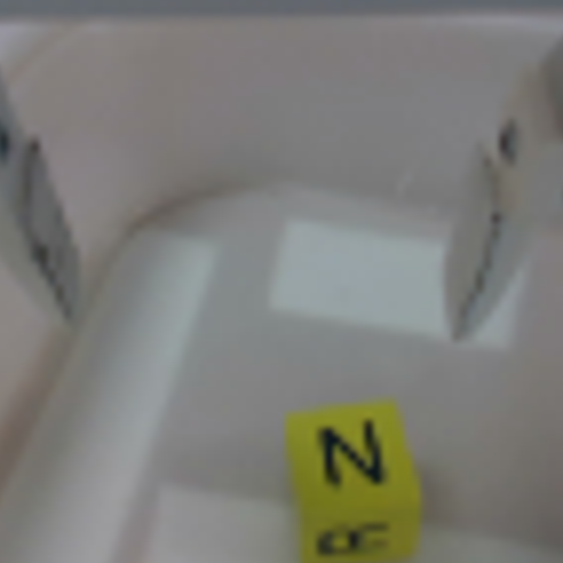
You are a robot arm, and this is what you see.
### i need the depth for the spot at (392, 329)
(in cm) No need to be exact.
32 centimetres

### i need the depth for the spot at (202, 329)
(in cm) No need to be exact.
32 centimetres

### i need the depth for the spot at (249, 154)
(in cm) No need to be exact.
36 centimetres

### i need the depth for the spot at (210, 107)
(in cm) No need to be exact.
34 centimetres

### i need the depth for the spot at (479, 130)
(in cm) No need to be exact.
34 centimetres

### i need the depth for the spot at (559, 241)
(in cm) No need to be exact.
35 centimetres

